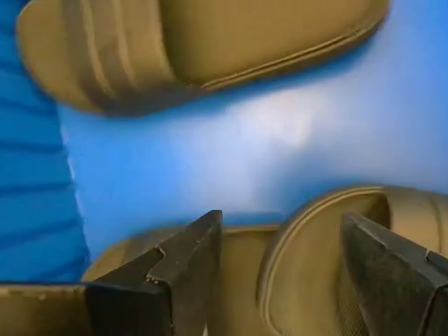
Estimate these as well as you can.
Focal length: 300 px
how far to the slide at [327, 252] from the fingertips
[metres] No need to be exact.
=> 0.08 m
